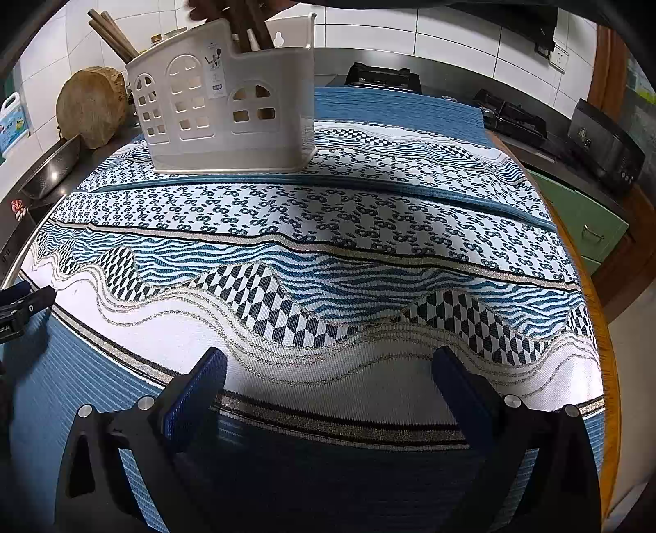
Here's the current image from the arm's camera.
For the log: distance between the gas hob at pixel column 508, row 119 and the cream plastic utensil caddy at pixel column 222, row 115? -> 76.8 centimeters.
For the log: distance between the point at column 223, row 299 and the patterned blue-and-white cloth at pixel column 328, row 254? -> 6.7 centimeters.
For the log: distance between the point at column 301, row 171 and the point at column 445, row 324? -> 16.2 centimeters.
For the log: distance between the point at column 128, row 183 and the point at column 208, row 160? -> 13.3 centimeters.
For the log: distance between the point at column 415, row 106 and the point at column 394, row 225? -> 30.6 centimeters.
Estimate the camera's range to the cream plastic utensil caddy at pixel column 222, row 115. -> 16.2 centimeters.
